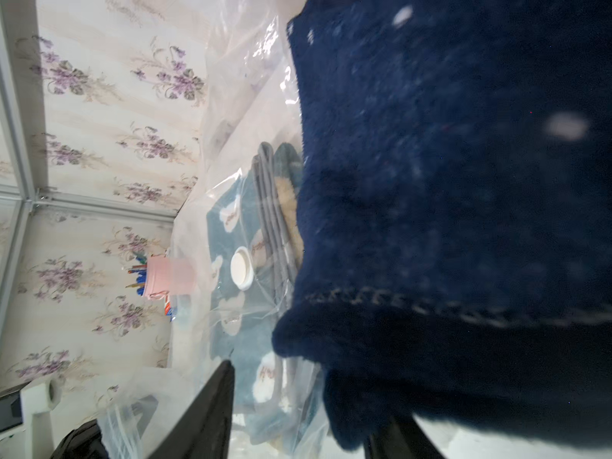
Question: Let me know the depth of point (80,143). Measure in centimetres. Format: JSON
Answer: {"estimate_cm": 57.6}

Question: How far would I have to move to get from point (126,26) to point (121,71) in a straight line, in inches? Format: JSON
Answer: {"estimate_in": 3.3}

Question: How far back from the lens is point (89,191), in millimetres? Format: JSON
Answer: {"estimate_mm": 725}

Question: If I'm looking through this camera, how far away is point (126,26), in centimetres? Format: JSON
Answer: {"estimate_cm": 40.2}

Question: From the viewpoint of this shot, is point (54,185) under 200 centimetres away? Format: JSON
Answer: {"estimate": true}

